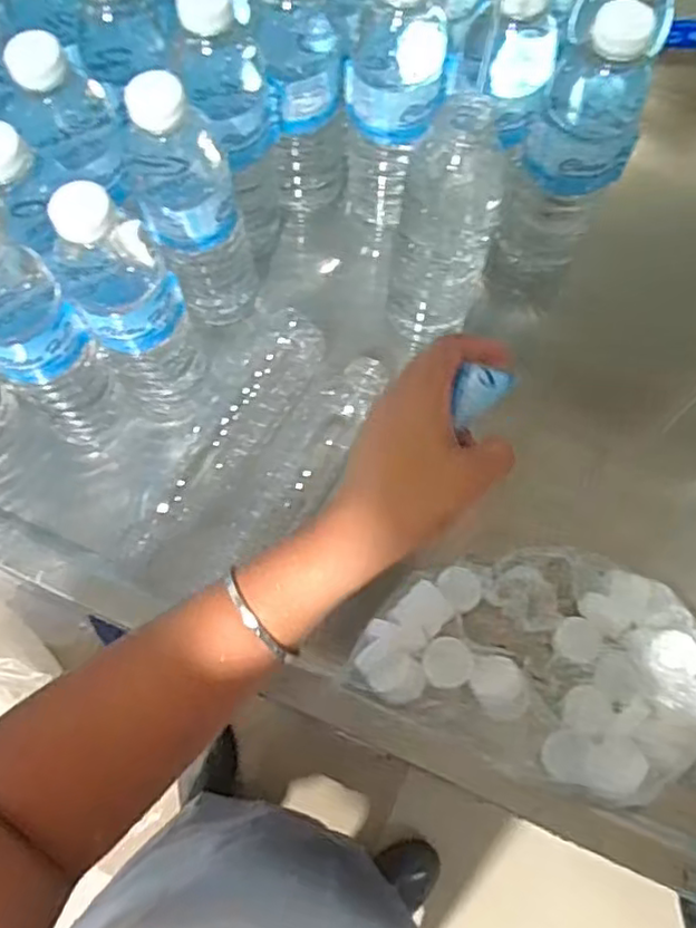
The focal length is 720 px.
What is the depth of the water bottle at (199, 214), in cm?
47.9
